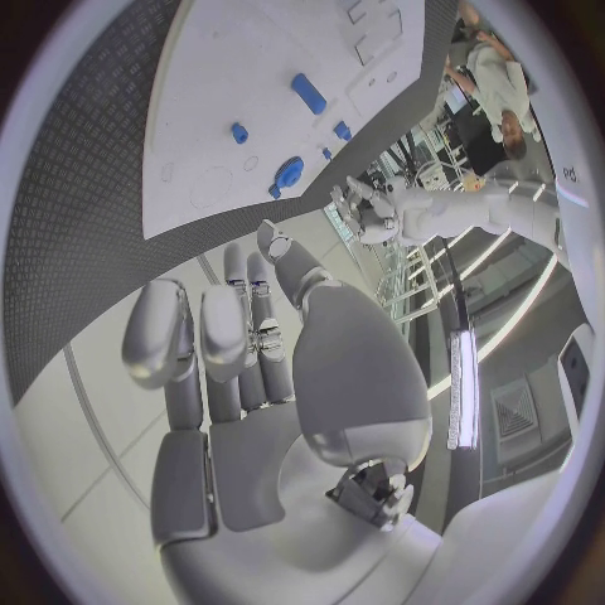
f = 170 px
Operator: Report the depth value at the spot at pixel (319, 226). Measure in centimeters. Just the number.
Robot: 123.6
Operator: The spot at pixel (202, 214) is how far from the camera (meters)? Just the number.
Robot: 0.229
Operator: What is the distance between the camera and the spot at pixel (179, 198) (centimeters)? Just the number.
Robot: 16.6
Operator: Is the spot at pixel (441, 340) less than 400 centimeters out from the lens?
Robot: yep
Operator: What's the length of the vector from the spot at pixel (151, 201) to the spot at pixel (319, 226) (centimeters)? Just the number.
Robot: 121.1
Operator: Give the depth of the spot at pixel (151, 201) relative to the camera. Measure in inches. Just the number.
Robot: 5.3
